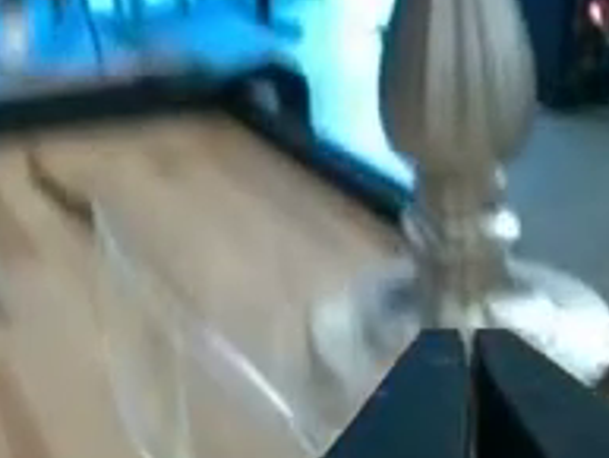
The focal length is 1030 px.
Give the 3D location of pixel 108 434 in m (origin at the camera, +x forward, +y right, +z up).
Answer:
(0.421, -0.077, -0.082)

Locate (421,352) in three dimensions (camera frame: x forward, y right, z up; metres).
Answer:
(0.098, 0.011, -0.012)

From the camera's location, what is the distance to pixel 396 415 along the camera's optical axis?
82mm

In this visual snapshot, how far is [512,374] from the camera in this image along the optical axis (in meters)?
0.090

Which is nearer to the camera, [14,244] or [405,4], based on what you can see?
[405,4]

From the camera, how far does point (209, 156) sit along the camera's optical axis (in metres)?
0.720

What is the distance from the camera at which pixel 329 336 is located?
1.385 feet

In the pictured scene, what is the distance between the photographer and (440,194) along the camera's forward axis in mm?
386

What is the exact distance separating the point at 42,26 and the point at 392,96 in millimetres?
4001

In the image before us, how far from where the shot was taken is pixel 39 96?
78.2cm

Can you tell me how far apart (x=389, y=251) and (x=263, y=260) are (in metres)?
0.071

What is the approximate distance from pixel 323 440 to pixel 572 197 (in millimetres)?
2503

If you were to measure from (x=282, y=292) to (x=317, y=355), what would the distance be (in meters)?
0.117

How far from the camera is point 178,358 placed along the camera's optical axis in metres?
0.471

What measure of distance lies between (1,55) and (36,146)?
11.371ft

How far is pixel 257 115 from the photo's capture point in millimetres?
760

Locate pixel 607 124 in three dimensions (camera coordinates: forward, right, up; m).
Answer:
(3.330, 1.009, 0.347)

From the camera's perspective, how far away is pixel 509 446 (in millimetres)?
84

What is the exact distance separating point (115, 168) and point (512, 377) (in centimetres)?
62.4
